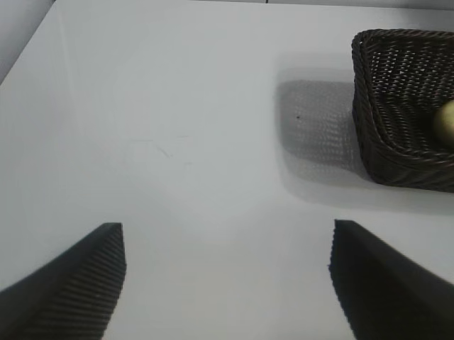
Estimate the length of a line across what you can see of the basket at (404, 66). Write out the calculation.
Real span ≈ 18.5 cm
Edge pixels: (403, 30), (403, 186)
Span in pixels = 186 − 30 = 156 px
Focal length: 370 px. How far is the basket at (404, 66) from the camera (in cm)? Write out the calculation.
Depth = focal length × real span / span in pixels = 370 × 18.5 / 156 = 43.9 cm
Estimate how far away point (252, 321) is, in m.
0.32
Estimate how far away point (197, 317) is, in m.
0.32
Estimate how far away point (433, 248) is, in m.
0.37
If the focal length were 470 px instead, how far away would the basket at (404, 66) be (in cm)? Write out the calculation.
Depth = focal length × real span / span in pixels = 470 × 18.5 / 156 = 55.7 cm
